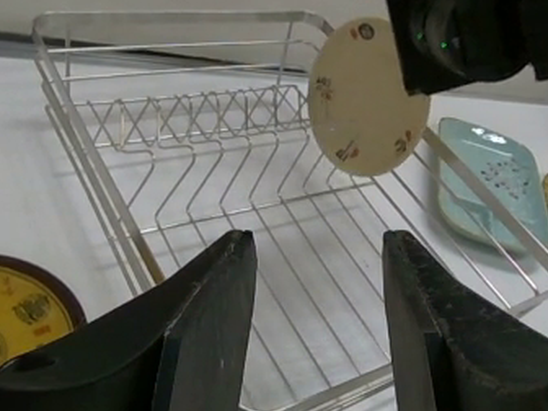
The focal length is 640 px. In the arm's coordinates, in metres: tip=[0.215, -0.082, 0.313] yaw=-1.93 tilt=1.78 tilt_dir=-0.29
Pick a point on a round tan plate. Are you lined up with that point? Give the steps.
Round tan plate: at (366, 123)
Spot straight below the gripper: below the image
Error right in the image: about 0.092 m
Error up in the image: about 0.354 m
Image right, in the arm's axes = (cos(yaw), sin(yaw)) = (cos(-1.93), sin(-1.93)) = (-0.352, -0.936)
Image up, in the arm's axes = (-sin(yaw), cos(yaw)) = (0.936, -0.352)
Move = error right * image right + error up * image up = 0.092 * (-0.352, -0.936) + 0.354 * (0.936, -0.352) = (0.299, -0.211) m
New position = tip + move = (0.215, -0.082) + (0.299, -0.211) = (0.514, -0.293) m
Length of the move = sqrt(0.299^2 + (-0.211)^2) = 0.366 m
Lined up (within 0.02 m)? 0.366 >= 0.02, so no
